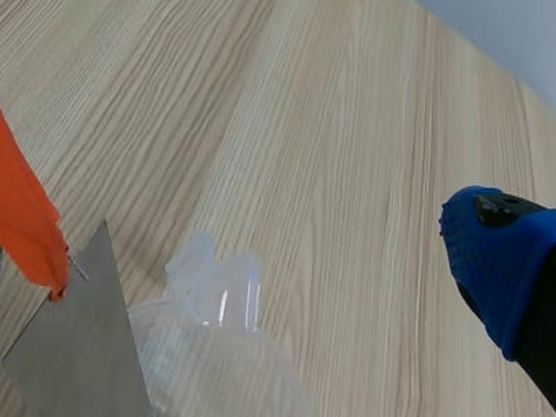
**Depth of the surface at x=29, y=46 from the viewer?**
12.4 inches

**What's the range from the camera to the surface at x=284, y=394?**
11.7 inches

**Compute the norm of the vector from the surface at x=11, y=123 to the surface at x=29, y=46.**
2.3 inches

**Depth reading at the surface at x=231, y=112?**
14.8 inches

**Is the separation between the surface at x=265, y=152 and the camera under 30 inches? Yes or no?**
yes

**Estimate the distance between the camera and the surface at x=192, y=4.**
16.0 inches

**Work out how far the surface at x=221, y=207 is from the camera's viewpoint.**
13.1 inches

